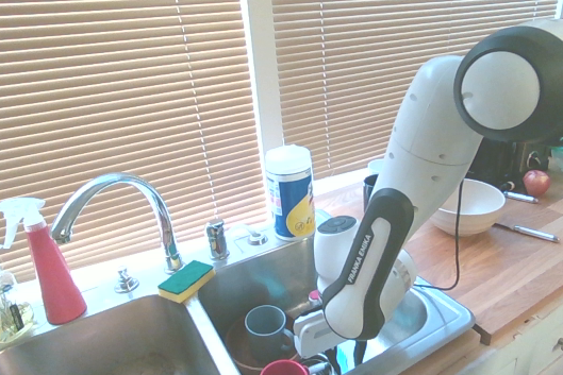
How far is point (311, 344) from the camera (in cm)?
76.5
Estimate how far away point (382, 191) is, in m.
0.543
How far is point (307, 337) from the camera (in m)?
0.755
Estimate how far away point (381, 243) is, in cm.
55.1
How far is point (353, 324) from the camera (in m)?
0.598
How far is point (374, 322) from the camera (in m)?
0.592
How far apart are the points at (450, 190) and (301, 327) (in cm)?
37.8
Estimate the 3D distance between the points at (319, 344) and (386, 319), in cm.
21.0
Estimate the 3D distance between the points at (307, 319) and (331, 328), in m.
0.053
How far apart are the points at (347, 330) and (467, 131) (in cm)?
32.5
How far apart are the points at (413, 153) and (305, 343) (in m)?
0.426
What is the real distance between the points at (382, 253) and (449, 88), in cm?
22.3
